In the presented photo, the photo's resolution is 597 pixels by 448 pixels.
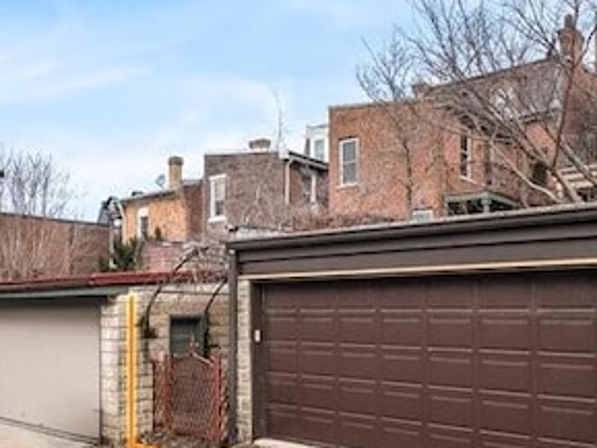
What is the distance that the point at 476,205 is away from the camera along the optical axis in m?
18.9

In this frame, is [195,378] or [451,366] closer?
[451,366]

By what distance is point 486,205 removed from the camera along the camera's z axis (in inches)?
695

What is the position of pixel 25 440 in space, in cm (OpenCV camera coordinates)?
(-450, 358, 1073)

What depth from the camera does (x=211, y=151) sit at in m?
28.5

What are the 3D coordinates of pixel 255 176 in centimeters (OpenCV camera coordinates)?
(-173, -180, 2709)

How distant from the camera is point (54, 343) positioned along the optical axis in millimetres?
11307

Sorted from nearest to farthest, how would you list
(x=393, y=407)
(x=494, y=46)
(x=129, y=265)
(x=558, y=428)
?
(x=558, y=428), (x=393, y=407), (x=494, y=46), (x=129, y=265)

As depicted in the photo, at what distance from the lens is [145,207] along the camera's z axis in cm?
3089

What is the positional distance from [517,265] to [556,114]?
8445 millimetres

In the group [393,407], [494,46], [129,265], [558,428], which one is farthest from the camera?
[129,265]

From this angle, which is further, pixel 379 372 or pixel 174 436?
pixel 174 436

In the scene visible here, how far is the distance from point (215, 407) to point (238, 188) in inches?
715

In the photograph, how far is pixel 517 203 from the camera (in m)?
19.2

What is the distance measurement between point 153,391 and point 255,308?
2.28 metres

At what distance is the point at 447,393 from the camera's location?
295 inches

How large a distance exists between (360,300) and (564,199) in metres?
8.27

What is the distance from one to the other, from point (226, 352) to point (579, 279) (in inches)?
208

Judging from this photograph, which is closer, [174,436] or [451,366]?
[451,366]

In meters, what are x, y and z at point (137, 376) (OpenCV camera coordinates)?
(-2.44, 2.32, 9.97)

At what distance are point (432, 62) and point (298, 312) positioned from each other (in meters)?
7.12

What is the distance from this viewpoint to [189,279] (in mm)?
10816

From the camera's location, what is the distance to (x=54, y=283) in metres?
10.8
